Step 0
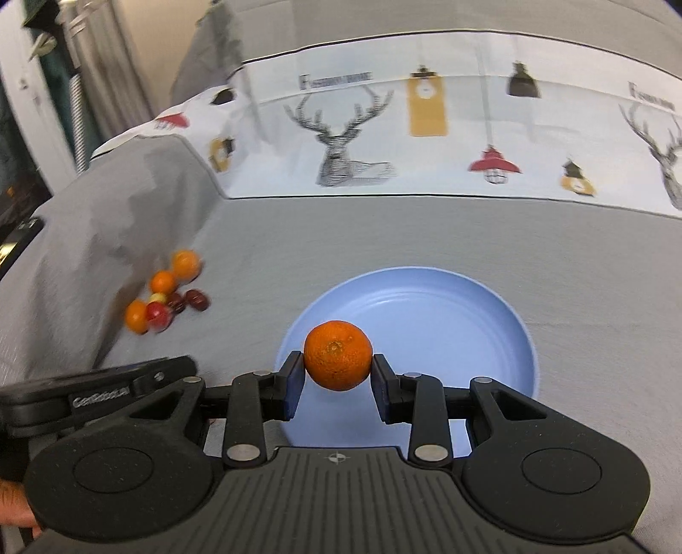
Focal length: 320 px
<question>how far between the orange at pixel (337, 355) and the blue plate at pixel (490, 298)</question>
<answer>0.173 meters</answer>
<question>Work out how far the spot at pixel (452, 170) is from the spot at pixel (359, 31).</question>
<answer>0.300 meters</answer>
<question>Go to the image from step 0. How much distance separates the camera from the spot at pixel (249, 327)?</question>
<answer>0.307 meters</answer>
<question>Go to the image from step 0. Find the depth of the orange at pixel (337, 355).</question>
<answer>0.132 meters</answer>
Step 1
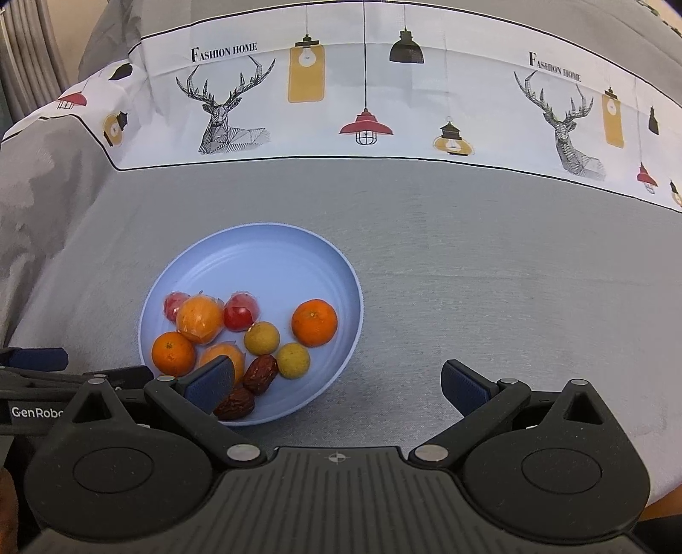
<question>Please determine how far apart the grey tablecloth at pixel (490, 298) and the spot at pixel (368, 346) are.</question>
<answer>0.127 meters</answer>
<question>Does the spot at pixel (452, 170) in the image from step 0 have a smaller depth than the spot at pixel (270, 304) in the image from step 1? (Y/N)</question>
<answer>N</answer>
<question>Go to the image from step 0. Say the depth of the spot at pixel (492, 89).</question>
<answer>0.393 meters</answer>
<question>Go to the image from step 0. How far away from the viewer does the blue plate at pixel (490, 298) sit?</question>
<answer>0.247 meters</answer>
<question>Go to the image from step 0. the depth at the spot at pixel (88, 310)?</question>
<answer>0.270 meters</answer>
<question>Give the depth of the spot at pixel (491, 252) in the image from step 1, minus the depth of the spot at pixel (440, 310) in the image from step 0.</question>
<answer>0.042 meters</answer>
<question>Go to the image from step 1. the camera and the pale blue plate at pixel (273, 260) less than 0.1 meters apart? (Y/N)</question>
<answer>N</answer>
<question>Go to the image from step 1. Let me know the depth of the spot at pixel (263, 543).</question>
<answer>0.034 meters</answer>
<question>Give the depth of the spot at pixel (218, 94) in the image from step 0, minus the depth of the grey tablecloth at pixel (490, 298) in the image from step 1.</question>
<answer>0.253 meters</answer>
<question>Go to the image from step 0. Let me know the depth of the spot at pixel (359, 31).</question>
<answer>0.420 meters</answer>
